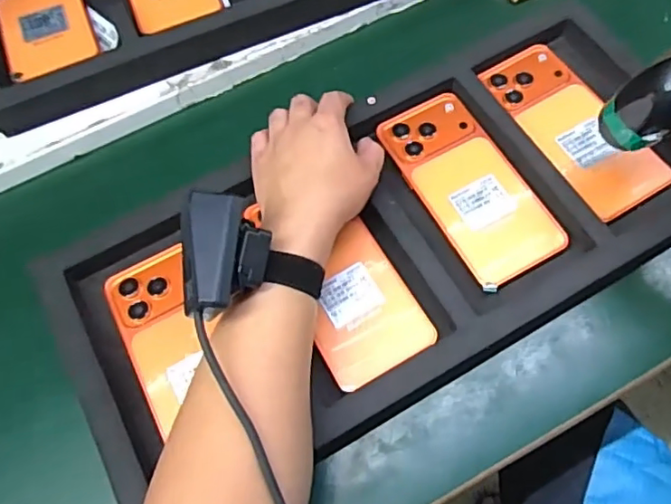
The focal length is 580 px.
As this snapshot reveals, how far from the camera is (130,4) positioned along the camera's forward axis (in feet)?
1.72

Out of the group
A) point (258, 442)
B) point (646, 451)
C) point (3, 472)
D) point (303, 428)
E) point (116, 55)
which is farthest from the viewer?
point (3, 472)

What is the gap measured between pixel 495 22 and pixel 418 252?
0.25m

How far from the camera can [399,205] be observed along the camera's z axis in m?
0.42

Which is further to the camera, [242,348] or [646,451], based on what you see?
[646,451]

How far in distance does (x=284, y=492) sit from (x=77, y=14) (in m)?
0.45

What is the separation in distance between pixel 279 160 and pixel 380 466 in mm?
217

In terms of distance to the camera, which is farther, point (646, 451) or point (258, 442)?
point (646, 451)

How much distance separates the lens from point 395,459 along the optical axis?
37.6 cm

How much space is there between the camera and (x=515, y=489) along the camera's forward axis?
629 millimetres

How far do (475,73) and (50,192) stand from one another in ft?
1.22

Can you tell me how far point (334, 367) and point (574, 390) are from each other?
166 mm

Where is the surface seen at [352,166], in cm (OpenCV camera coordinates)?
(1.2, -5.8, 39.3)

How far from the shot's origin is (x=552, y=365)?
39.3cm

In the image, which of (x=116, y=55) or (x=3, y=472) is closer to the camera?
(x=116, y=55)

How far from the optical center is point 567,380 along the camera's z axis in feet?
1.27

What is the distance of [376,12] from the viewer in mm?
531

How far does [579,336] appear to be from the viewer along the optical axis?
39.9 centimetres

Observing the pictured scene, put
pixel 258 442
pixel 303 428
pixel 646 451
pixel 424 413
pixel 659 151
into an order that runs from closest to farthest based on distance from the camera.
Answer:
pixel 258 442 → pixel 303 428 → pixel 424 413 → pixel 659 151 → pixel 646 451

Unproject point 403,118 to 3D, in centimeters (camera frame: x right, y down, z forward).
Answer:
(5.5, -10.8, 46.7)

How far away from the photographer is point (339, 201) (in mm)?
375

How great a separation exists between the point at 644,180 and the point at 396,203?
0.633 feet

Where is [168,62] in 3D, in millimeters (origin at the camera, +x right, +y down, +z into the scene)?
(-142, -161, 502)
